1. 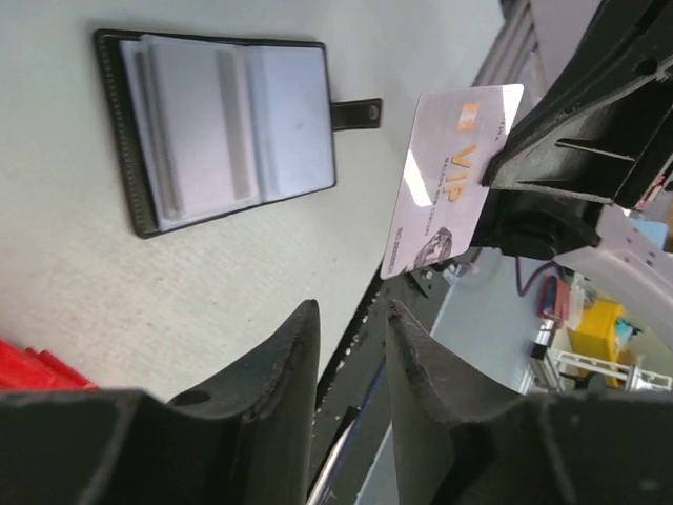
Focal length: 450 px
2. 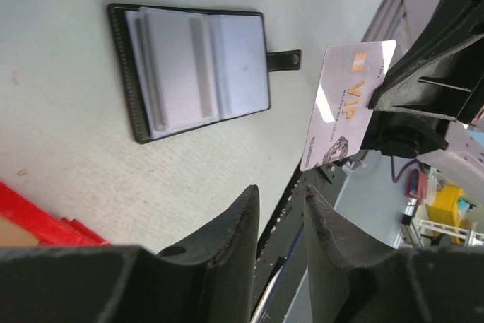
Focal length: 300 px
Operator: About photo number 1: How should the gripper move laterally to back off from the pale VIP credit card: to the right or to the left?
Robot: left
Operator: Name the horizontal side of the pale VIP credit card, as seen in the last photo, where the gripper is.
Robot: left
